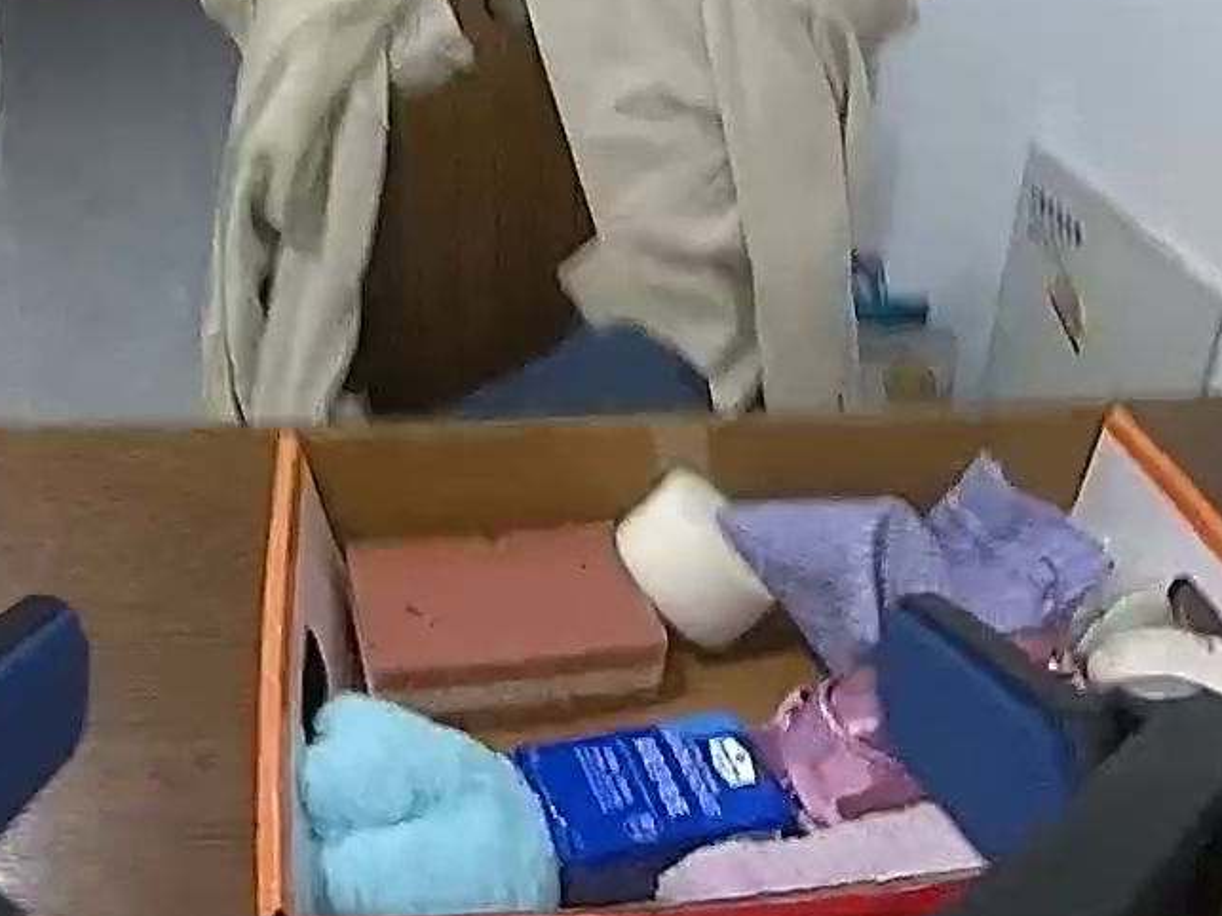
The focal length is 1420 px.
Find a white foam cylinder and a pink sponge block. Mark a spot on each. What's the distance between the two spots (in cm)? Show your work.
White foam cylinder: pixel (688, 572), depth ≈ 47.5 cm
Pink sponge block: pixel (468, 624), depth ≈ 45.6 cm
Gap in the image plane ≈ 7.6 cm
Depth gap = 47.5 - 45.6 = 1.9 cm
Straight-line distance = sqrt(gap in the image plane^2 + depth gap^2) = sqrt(7.6^2 + 1.9^2) = 7.8 cm
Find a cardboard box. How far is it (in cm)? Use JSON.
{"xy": [382, 477], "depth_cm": 50.9}
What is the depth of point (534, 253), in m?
1.129
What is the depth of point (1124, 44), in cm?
132.5
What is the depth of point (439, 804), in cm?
36.9
